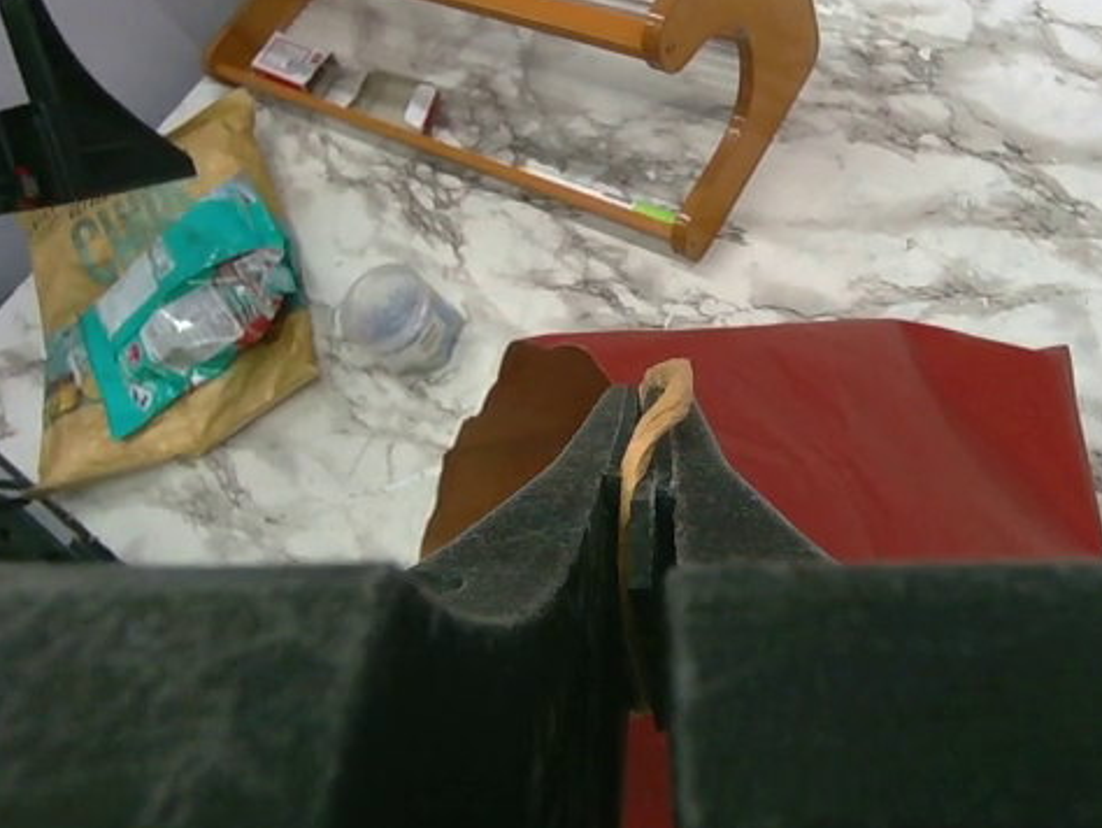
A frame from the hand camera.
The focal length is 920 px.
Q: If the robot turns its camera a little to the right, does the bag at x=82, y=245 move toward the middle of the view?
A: No.
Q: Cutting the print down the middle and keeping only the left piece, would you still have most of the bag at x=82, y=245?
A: Yes.
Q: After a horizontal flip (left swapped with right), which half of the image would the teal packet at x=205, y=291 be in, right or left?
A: Right.
